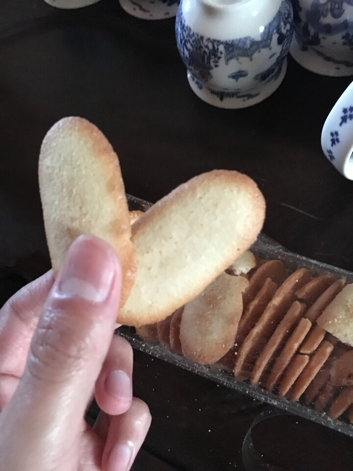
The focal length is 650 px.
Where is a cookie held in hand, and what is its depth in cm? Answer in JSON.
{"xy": [84, 194], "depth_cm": 18.7}
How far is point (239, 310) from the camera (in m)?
0.241
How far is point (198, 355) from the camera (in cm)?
24.3
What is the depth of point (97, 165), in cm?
18.7
